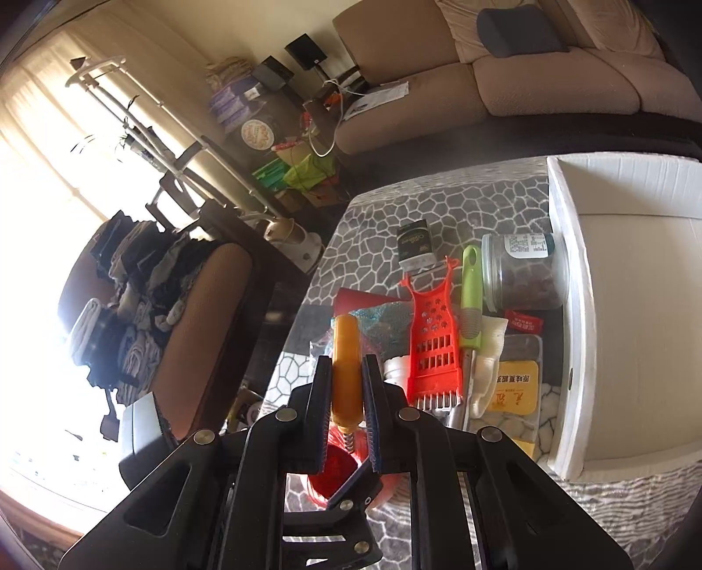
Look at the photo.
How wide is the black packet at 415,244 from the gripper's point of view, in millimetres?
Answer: around 49 mm
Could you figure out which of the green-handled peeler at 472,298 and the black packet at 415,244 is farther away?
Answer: the black packet
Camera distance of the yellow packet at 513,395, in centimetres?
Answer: around 18 cm
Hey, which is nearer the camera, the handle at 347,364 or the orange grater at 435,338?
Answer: the handle
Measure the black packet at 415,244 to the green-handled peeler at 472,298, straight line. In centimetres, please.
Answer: around 16 cm
